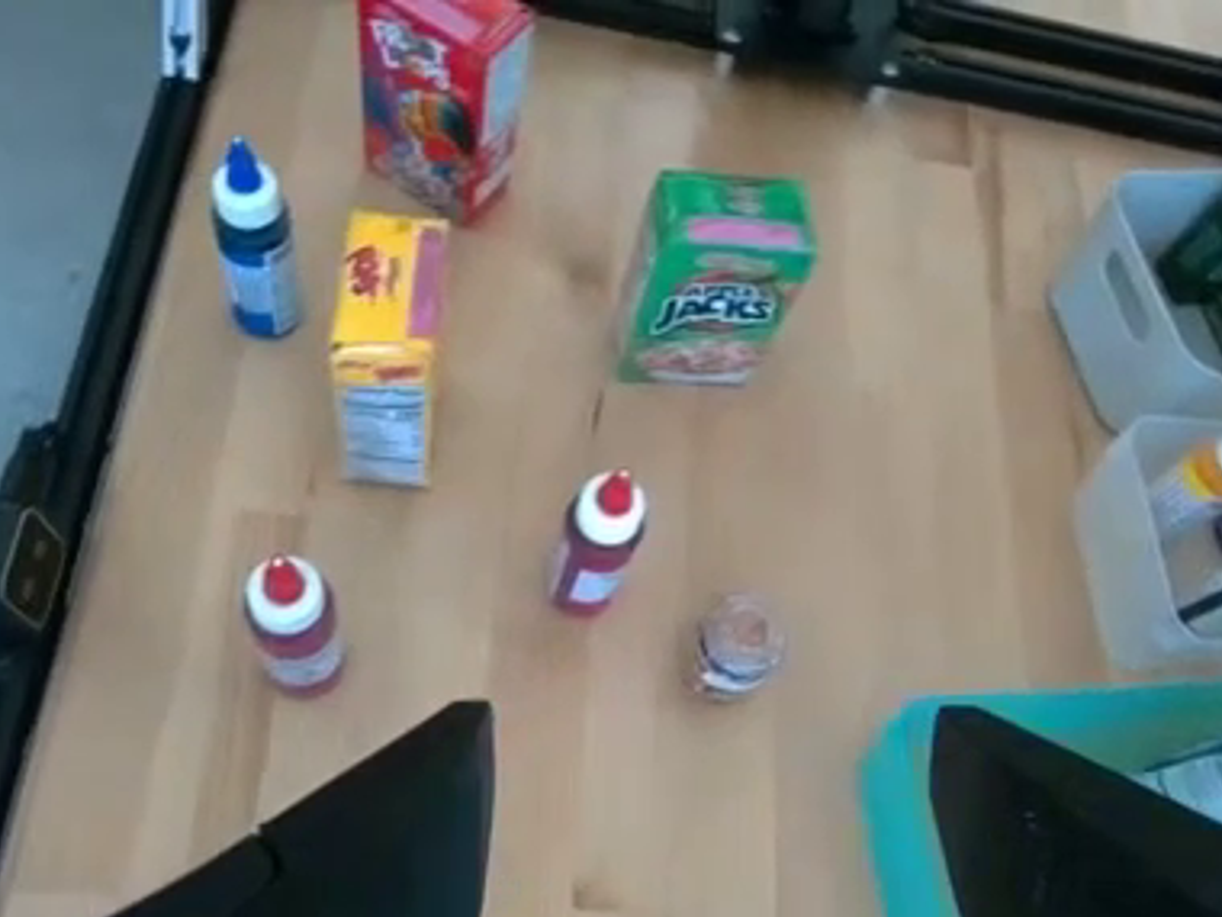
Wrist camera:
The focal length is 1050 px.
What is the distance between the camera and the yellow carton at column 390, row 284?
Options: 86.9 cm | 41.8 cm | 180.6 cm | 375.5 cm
41.8 cm
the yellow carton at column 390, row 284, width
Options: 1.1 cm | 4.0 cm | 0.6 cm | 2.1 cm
4.0 cm
